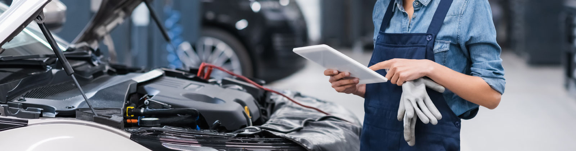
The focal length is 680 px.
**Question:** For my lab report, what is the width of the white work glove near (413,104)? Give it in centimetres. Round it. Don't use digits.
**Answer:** twelve centimetres

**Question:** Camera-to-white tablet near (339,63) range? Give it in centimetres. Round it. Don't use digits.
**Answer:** one hundred eighty-five centimetres

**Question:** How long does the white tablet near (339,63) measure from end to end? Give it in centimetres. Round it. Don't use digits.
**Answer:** twenty-six centimetres

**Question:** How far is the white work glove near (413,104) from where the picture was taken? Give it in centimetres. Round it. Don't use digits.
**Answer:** one hundred eighty-three centimetres

